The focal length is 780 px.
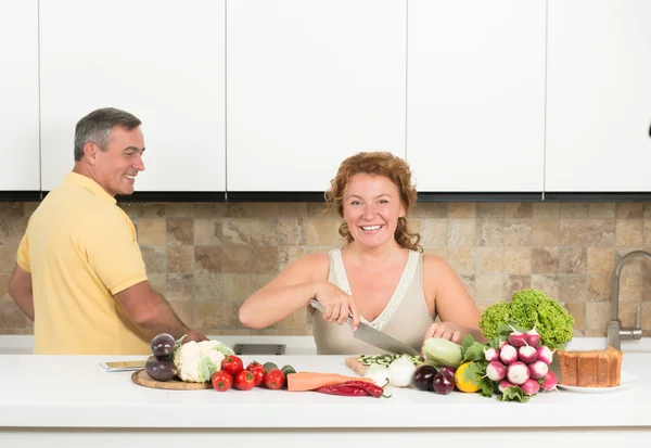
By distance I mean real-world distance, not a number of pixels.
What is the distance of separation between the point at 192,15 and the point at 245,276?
1.05 m

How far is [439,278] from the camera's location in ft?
7.42

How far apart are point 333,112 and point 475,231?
0.84 metres

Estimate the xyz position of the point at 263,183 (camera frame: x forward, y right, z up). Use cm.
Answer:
(275, -22, 14)

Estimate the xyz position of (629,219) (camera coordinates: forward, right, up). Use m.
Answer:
(3.18, 1.24, 0.02)

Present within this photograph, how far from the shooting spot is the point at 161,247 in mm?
3176

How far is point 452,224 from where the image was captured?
3172 mm

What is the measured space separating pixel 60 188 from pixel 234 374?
99 centimetres

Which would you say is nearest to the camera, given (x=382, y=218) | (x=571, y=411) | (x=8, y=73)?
(x=571, y=411)

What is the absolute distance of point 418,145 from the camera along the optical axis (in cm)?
274

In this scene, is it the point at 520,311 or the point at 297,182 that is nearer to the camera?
the point at 520,311

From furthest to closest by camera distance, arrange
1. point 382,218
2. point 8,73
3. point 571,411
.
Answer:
point 8,73 > point 382,218 > point 571,411

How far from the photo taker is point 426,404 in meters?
1.43

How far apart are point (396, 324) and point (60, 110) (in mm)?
1412

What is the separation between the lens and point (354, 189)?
222cm

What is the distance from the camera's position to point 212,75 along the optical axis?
107 inches

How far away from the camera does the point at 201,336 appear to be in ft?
7.33

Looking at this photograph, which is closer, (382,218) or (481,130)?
(382,218)

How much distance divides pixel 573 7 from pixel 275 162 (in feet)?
3.82

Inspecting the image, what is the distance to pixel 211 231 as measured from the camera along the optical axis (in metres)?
3.17

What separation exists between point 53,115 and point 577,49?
6.03 ft

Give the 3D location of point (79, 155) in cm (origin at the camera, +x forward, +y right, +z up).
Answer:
(235, -74, 21)

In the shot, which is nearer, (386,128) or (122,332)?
(122,332)
